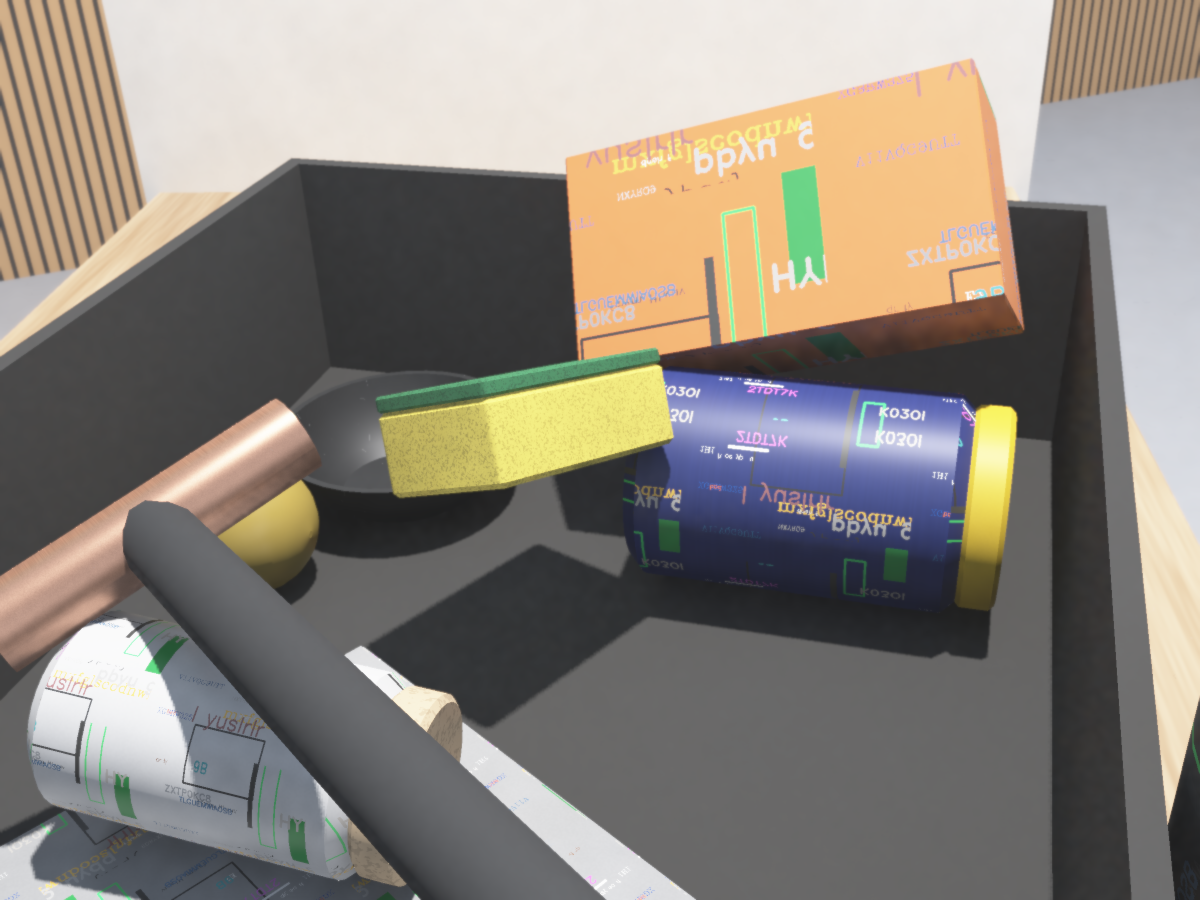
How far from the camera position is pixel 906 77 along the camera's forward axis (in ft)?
1.68

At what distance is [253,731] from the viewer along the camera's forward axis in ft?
1.23

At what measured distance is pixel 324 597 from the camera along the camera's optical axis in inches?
22.00

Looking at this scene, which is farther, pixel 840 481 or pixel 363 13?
pixel 363 13

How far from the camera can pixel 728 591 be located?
55.1cm

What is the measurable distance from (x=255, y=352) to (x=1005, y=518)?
373 mm

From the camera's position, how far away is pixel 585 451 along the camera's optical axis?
0.46 metres

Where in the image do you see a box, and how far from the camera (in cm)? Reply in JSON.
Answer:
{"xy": [800, 231], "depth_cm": 51.9}

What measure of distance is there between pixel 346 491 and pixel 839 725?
0.743ft

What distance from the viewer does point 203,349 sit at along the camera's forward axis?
2.028ft

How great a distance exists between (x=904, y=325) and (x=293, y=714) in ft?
0.99

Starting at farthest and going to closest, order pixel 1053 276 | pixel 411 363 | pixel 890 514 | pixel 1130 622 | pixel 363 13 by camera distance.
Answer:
pixel 363 13 → pixel 411 363 → pixel 1053 276 → pixel 890 514 → pixel 1130 622

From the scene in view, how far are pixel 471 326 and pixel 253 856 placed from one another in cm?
36.7

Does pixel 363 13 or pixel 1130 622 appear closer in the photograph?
pixel 1130 622

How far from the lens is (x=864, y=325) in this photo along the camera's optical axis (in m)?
0.51

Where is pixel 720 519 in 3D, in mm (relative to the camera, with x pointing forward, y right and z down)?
(507, 46, 26)

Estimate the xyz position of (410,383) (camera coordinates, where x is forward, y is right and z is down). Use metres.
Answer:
(0.657, -0.093, -0.033)

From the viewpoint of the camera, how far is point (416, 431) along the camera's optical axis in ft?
1.51
